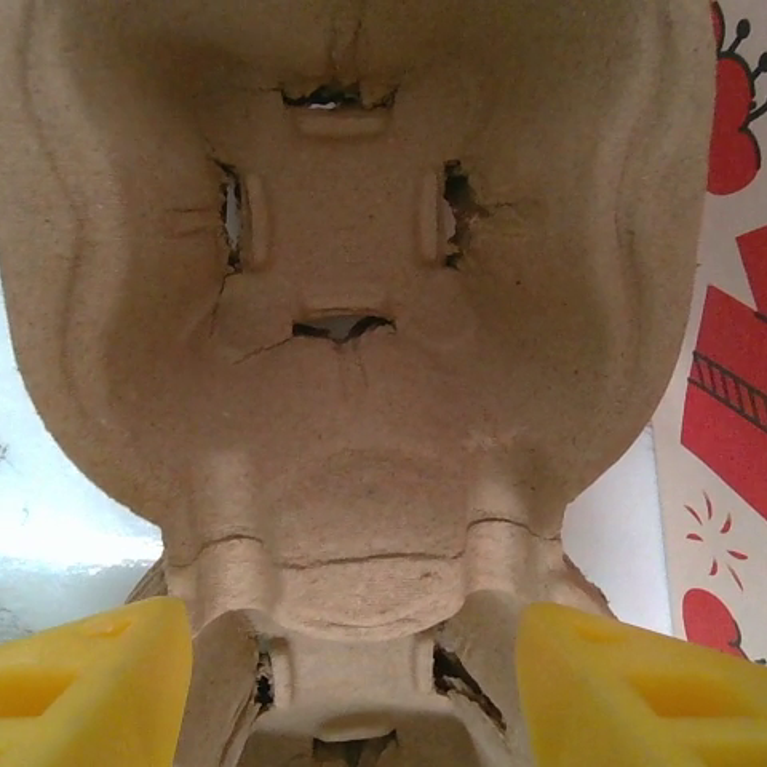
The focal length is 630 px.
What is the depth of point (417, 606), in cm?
10.7
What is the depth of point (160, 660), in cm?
8.1
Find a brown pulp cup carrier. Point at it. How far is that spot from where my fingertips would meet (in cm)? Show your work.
Where the fingertips would meet: at (355, 631), depth ≈ 9.3 cm
Brown pulp cup carrier: at (349, 262), depth ≈ 13.2 cm
Forward = object depth − fingertip depth = 13.2 − 9.3 = 3.9 cm
Right of the fingertips ≈ -0.1 cm
Down from the fingertips ≈ -6.2 cm
Straight-line distance = √(forward² + right² + down²) = √(3.9² + (-0.1)² + (-6.2)²) = 7.3 cm
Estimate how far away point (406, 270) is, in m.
0.13
